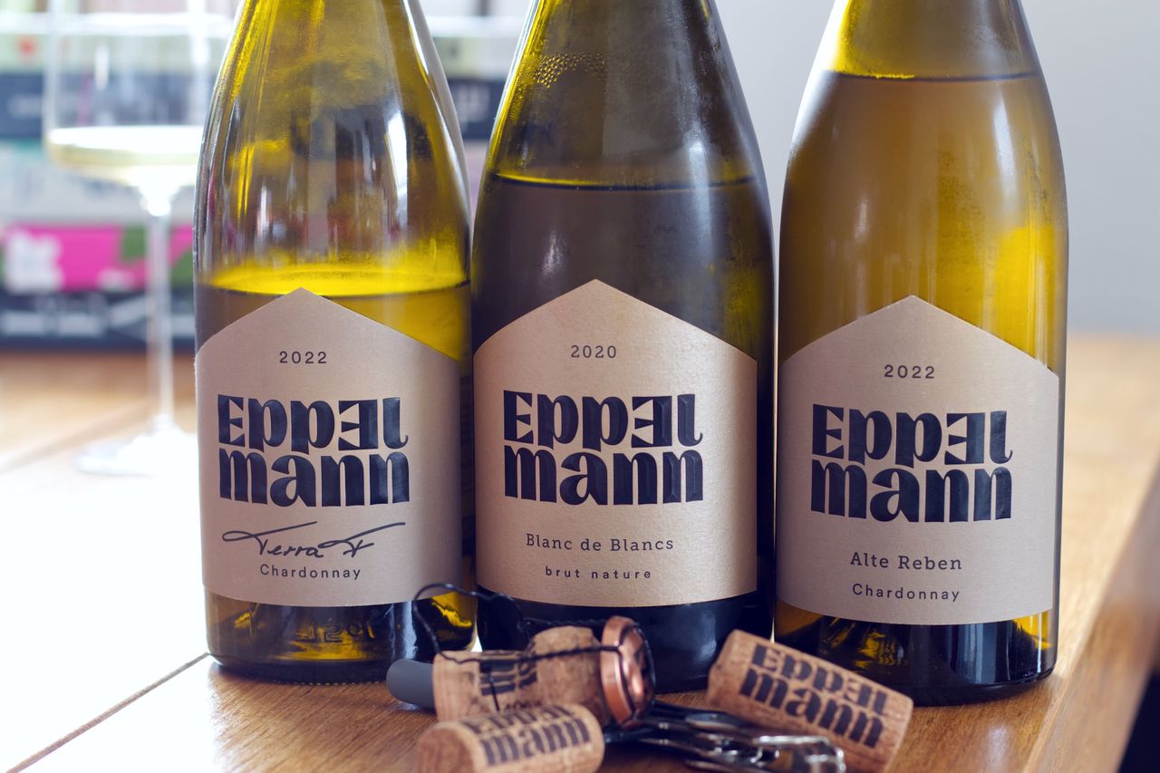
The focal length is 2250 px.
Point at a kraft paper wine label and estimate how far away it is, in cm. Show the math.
Pixel: (916, 472)
Edge pixels: (898, 303), (932, 623)
Span in the image = sqrt((932 - 898)**2 + (623 - 303)**2) = 322 px
Physical span ~ 8.7 cm
Depth = focal length * physical span / span in the image = 2250 * 8.7 / 322 = 60.8 cm
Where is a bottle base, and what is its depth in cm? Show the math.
Pixel: (660, 627)
Edge pixels: (479, 623), (769, 633)
Span in the image = sqrt((769 - 479)**2 + (633 - 623)**2) = 290 px
Physical span ~ 8.0 cm
Depth = focal length * physical span / span in the image = 2250 * 8.0 / 290 = 62.1 cm
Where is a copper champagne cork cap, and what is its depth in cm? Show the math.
Pixel: (625, 671)
Edge pixels: (620, 616), (630, 727)
Span in the image = sqrt((630 - 620)**2 + (727 - 616)**2) = 111 px
Physical span ~ 2.8 cm
Depth = focal length * physical span / span in the image = 2250 * 2.8 / 111 = 56.8 cm
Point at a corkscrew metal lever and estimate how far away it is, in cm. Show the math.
Pixel: (729, 743)
Edge pixels: (609, 731), (844, 761)
Span in the image = sqrt((844 - 609)**2 + (761 - 731)**2) = 237 px
Physical span ~ 6.0 cm
Depth = focal length * physical span / span in the image = 2250 * 6.0 / 237 = 57.0 cm
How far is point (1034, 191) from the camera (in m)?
0.635
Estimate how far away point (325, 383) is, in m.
0.622
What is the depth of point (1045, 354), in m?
0.622
